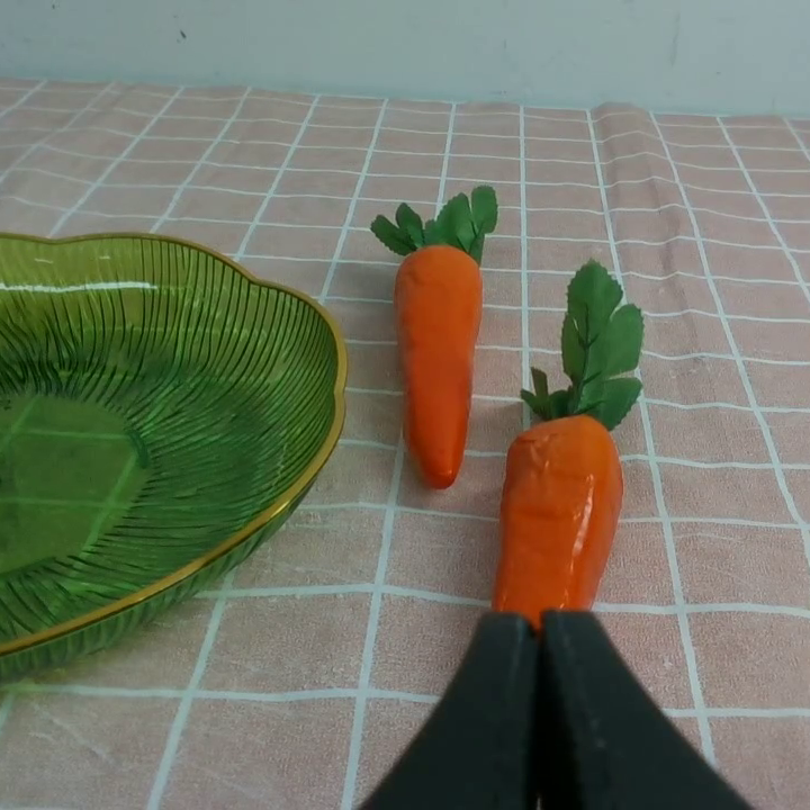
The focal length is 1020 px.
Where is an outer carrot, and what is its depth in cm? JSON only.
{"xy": [565, 468], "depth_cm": 31.9}
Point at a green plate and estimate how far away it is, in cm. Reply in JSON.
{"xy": [55, 403], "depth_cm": 39.1}
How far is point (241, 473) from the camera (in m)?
0.359
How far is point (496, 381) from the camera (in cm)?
42.5
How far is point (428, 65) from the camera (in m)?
0.719
